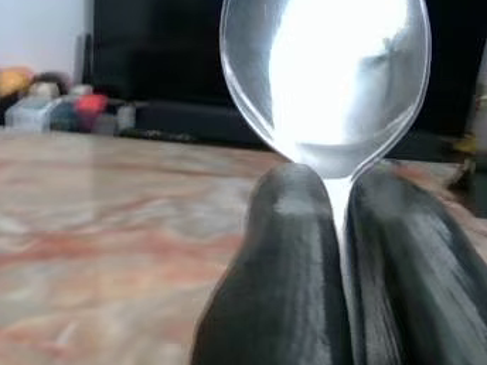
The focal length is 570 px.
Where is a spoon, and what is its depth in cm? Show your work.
Pixel: (327, 30)
Endpoints: (254, 128), (425, 11)
Span in the image = sqrt((425 - 254)^2 + (128 - 11)^2) = 207 px
Actual span: about 4.2 cm
Distance from the camera = focal length * actual span / span in the image = 570 * 4.2 / 207 = 11.6 cm
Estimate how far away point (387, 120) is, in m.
0.11
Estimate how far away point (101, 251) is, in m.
0.52
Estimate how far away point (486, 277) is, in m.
0.07
